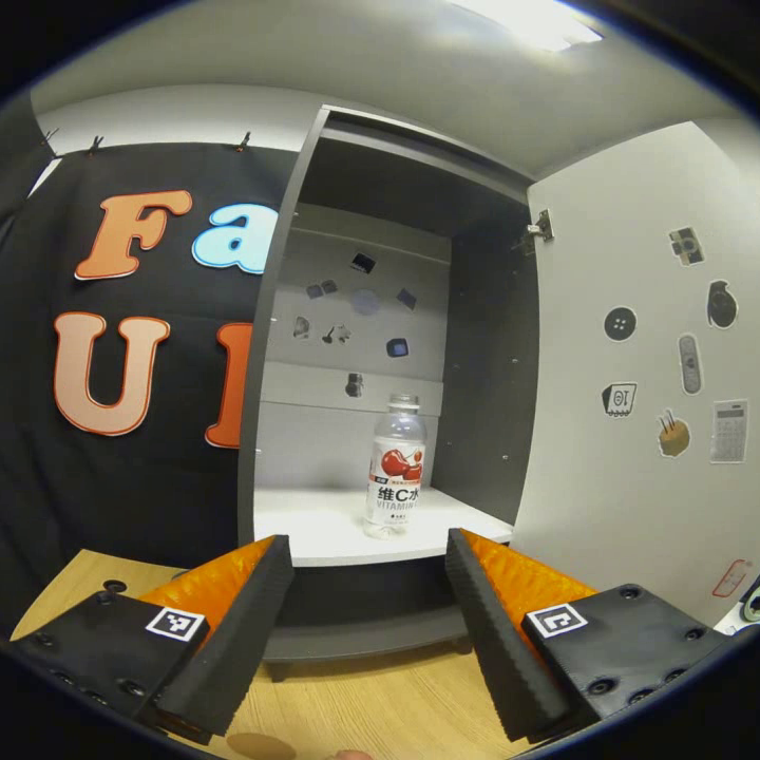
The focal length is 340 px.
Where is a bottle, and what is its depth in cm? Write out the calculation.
Location: (397, 439)
Opposite edges: (369, 463), (423, 469)
Size in the image = √((423 - 369)² + (469 - 463)²) = 54 px
True size ≈ 6.4 cm
Depth = focal length × true size / size in the image = 340 × 6.4 / 54 = 40.3 cm
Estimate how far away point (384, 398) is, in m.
0.606
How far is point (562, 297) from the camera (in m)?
0.373
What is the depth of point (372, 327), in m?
0.617
